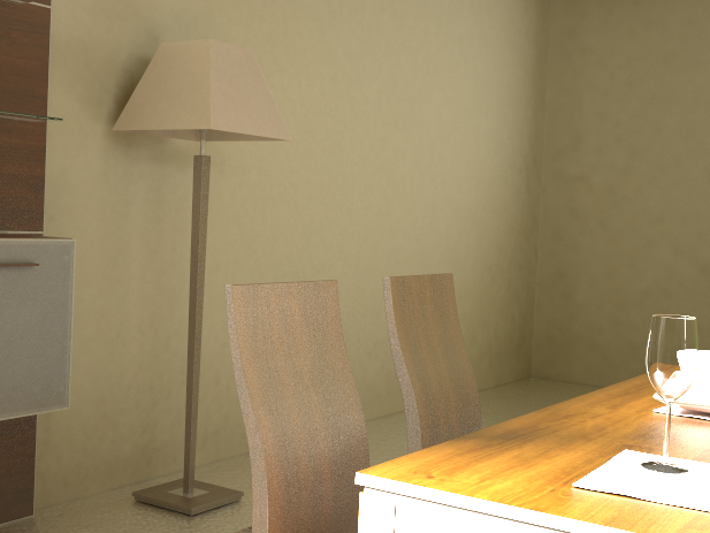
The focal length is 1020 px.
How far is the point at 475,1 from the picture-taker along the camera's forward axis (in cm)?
657

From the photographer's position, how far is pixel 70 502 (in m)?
3.89

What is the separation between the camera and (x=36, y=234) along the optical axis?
3611mm

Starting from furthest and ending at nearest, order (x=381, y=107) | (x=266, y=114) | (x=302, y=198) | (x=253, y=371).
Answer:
(x=381, y=107) → (x=302, y=198) → (x=266, y=114) → (x=253, y=371)

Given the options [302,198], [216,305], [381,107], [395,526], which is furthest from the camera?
[381,107]

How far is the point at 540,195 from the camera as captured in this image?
769 cm

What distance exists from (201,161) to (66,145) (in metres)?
0.52

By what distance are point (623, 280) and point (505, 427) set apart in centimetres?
580

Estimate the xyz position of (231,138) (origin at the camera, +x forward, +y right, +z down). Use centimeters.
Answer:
(418, -51, -53)

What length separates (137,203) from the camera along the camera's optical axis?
161 inches

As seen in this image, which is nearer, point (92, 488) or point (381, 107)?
point (92, 488)

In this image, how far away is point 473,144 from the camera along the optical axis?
668 cm

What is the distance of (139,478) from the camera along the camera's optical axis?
4218 millimetres

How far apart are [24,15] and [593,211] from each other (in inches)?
195

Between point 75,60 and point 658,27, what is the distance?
4774 millimetres

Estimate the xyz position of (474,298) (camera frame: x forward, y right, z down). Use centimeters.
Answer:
(685, 79, 21)

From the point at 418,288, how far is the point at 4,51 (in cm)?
184

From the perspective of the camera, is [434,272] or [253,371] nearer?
[253,371]

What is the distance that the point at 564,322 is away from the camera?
7.63m

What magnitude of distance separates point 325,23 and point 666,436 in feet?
12.8

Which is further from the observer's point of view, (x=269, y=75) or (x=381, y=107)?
(x=381, y=107)

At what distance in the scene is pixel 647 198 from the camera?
7294 millimetres

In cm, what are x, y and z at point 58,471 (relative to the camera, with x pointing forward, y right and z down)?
(383, -113, 78)
